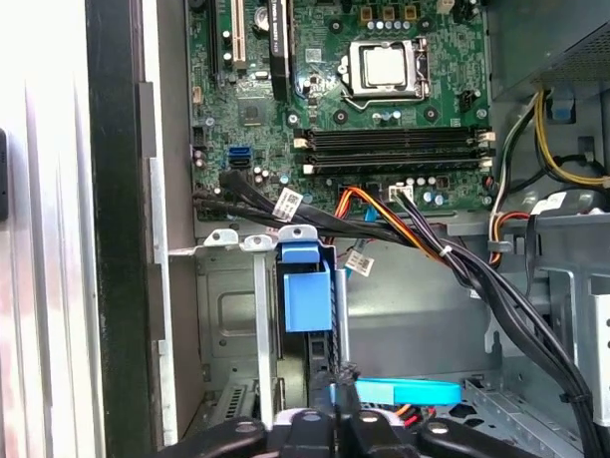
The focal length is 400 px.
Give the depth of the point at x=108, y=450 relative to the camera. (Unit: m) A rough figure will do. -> 0.15 meters
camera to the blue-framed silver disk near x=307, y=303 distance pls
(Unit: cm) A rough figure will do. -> 18 centimeters
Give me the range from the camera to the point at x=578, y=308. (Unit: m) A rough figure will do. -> 0.23 meters
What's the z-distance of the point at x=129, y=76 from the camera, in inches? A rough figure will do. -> 6 inches
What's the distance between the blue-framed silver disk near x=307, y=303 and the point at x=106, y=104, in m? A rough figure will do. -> 0.12 meters
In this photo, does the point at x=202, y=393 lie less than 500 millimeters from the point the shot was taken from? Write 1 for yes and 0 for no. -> 1
